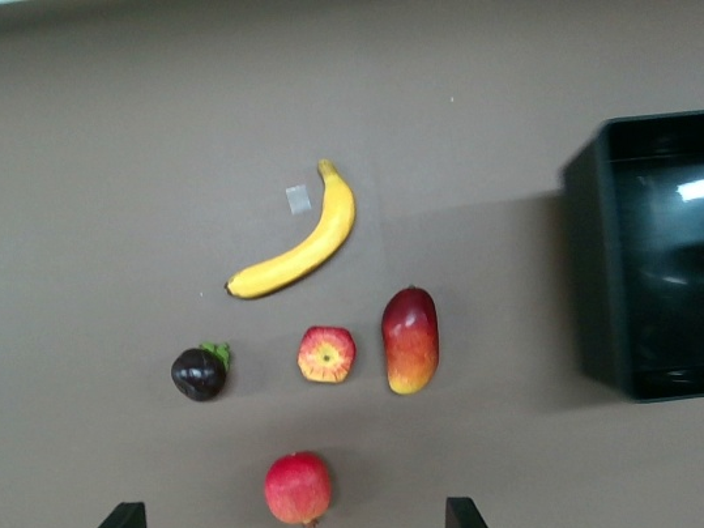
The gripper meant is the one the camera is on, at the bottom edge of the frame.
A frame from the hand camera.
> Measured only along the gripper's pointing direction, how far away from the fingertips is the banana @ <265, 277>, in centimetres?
~41.4 centimetres
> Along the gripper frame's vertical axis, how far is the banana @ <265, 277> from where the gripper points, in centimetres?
up: 7.3 centimetres
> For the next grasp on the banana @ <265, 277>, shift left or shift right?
left
